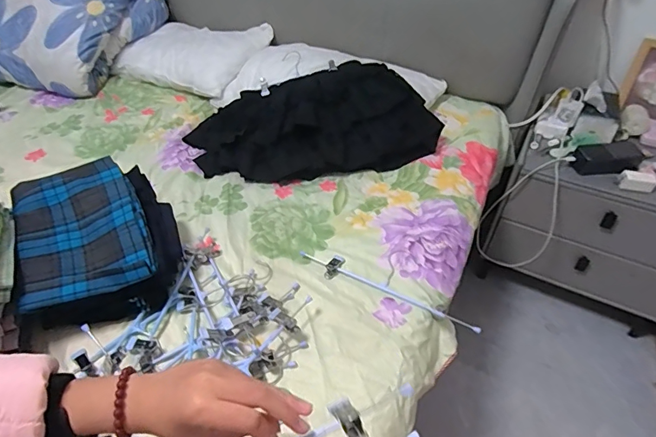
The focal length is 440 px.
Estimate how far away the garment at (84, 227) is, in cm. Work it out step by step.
Edge pixels: (15, 251), (145, 215)
True size ~ 22.0 cm
Size in the image = sqrt((145 - 15)**2 + (251 - 215)**2) = 135 px
Depth = focal length * true size / size in the image = 440 * 22.0 / 135 = 71.7 cm
